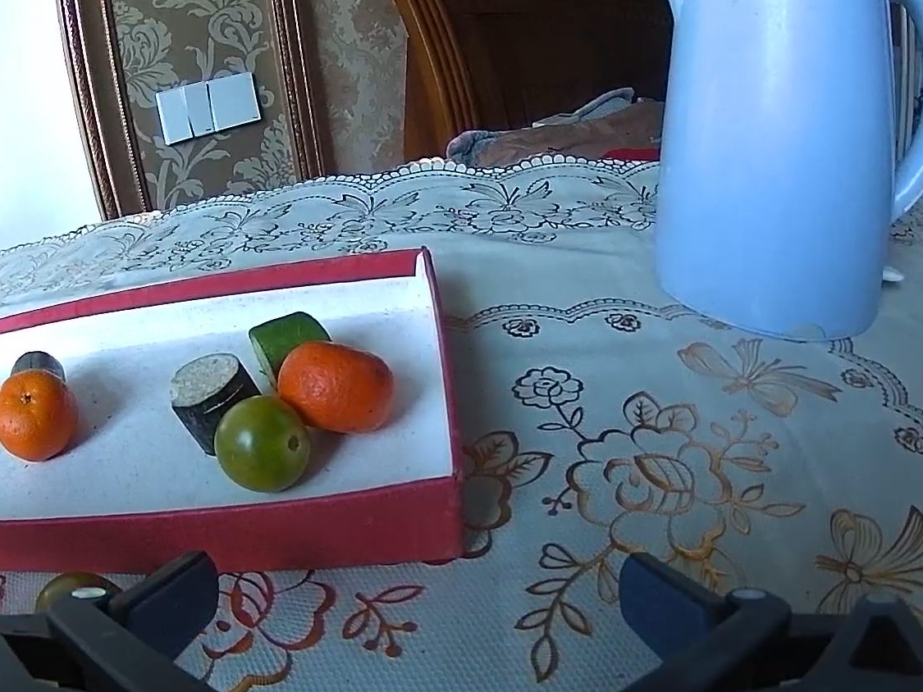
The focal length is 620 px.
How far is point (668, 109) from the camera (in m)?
0.301
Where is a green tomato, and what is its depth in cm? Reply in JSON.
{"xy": [261, 445], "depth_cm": 20.3}
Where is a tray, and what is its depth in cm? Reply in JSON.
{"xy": [320, 523], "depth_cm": 17.3}
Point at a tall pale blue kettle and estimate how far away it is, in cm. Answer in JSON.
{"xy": [785, 186], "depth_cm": 24.9}
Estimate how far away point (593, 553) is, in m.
0.183
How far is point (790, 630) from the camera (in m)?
0.075
